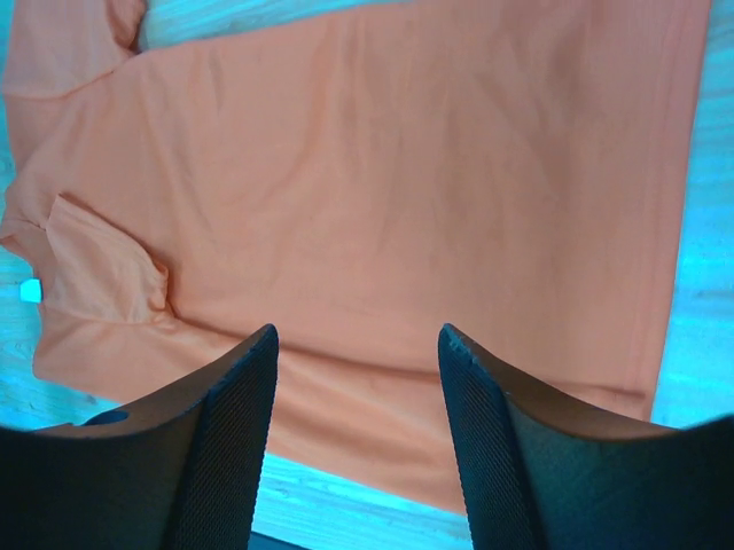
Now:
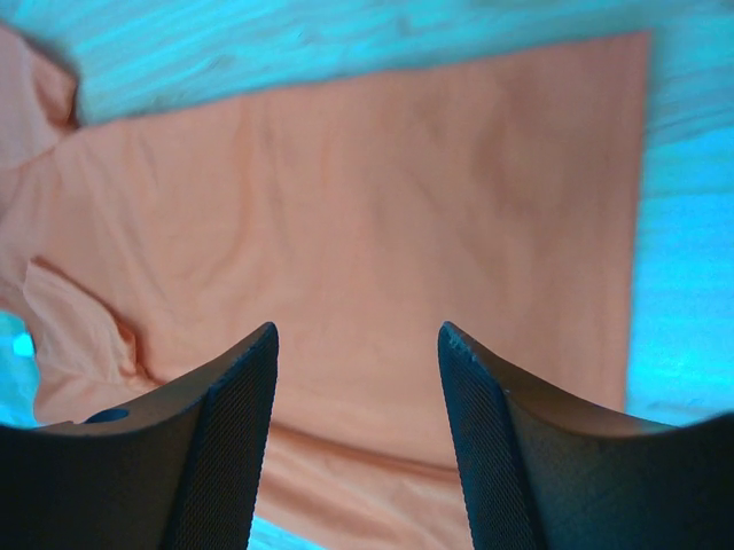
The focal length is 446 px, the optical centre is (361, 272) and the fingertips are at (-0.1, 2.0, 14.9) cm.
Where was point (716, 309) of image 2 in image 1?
out of view
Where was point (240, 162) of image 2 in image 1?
[317, 78]
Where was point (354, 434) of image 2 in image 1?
[402, 353]
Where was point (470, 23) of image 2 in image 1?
out of view
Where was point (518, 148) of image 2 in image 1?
[594, 54]
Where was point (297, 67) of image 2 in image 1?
out of view
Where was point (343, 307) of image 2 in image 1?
[404, 221]
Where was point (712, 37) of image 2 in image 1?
out of view
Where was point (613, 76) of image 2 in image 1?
out of view
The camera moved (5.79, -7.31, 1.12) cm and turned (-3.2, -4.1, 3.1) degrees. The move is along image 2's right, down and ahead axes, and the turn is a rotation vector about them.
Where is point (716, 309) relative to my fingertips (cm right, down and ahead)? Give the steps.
In image 1: out of view, so can't triangulate
Estimated depth ~ 18.1 cm
Right of the camera ~ 14.6 cm
Down from the camera ~ 1.5 cm
Offset = (right, down, depth) - fingertips = (14.6, 1.5, 18.1) - (-0.1, 2.0, 14.9) = (14.7, -0.5, 3.2) cm
Between the fingers? no
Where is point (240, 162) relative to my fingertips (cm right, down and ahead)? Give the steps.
In image 1: (317, 78)
Lens distortion: small
With the camera's turn undone = (317, 78) rotated by (3.2, 4.1, -3.1) degrees = (337, 51)
Parallax in y = 51 - 162 = -111 px
Pixels from centre = 51 - 272 = -221 px
Depth = (focal length * move down - pixels from centre * move ahead) / parallax = (446 * (-7.31) - (-221) * 1.12) / (-111) = (-3260.26 - (-247.52)) / (-111) = -3012.74 / (-111) = 27.1 cm
Right of the camera = (x - centre x) * depth / focal length = (240 - 361) * 27.1 / 446 = -7.4 cm
Down from the camera = (y - centre y) * depth / focal length = (162 - 272) * 27.1 / 446 = -6.7 cm
Offset = (right, down, depth) - fingertips = (-7.4, -6.7, 27.1) - (-0.1, 2.0, 14.9) = (-7.3, -8.7, 12.2) cm
Between the fingers? no
